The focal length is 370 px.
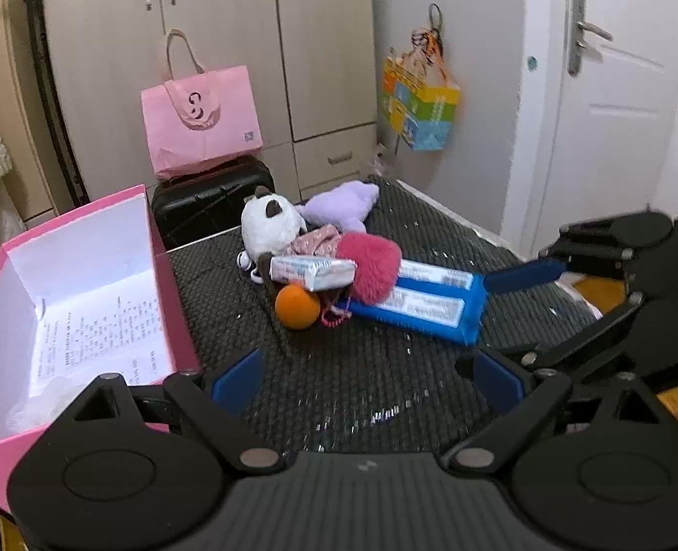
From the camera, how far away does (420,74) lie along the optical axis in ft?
2.81

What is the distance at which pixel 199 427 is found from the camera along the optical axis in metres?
0.07

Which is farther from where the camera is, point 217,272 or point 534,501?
point 217,272

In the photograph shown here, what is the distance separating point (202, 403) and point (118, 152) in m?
1.11

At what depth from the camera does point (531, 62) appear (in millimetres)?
644

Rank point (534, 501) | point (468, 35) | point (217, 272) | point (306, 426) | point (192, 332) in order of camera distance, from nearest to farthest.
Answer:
1. point (534, 501)
2. point (306, 426)
3. point (192, 332)
4. point (217, 272)
5. point (468, 35)

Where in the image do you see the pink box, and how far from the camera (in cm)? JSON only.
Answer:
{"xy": [72, 301], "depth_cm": 37.0}

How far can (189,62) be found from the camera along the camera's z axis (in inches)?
34.29

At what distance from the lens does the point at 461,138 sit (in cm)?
93.0

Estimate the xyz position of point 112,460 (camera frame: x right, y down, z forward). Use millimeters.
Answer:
(-43, 35, 53)

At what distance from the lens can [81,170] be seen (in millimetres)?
867

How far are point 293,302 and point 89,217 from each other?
0.26m

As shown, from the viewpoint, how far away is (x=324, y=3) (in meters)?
0.95

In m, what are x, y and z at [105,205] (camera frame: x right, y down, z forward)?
(-0.262, -0.075, 0.345)

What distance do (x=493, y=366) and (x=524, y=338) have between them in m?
0.22

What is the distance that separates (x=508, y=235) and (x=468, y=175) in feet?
0.67

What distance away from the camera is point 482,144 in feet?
2.84

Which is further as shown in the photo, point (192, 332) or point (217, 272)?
point (217, 272)
